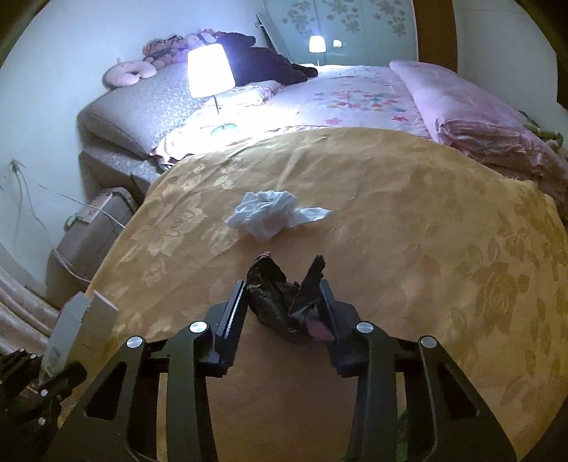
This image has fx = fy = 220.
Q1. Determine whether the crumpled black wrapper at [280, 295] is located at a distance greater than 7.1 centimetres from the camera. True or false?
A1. true

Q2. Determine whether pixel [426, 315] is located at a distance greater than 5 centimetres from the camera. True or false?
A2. true

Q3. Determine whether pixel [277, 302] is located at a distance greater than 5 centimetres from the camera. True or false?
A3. true

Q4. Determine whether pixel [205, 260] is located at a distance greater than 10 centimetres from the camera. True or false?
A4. true

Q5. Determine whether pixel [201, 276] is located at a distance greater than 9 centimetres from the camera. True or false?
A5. true

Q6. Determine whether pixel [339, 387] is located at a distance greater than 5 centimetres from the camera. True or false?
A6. true

